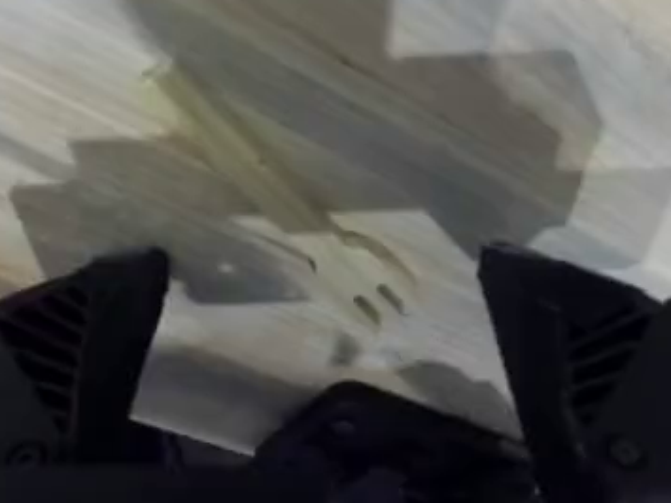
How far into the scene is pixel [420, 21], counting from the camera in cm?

15.4 centimetres.

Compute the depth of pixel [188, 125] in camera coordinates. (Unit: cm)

17.0 centimetres.

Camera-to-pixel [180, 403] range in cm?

26.3 centimetres.

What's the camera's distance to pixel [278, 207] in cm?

19.0 centimetres.

